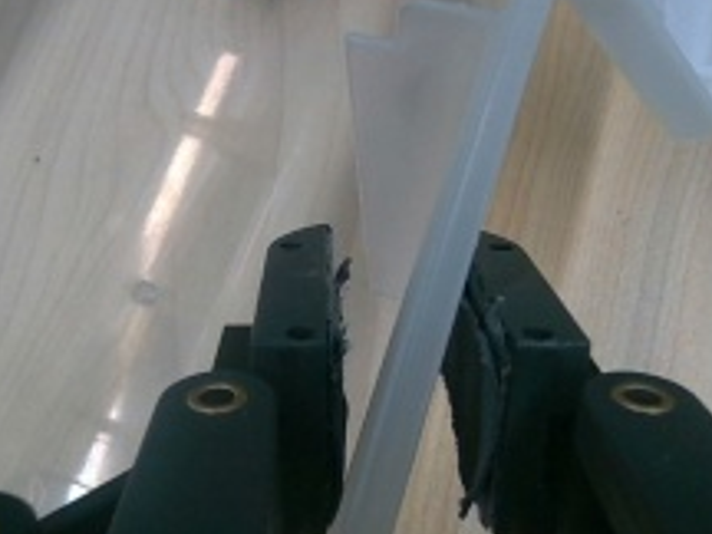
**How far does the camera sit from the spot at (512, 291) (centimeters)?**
8.9

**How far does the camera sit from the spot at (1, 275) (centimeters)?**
18.3

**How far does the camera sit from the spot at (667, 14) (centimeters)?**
11.3

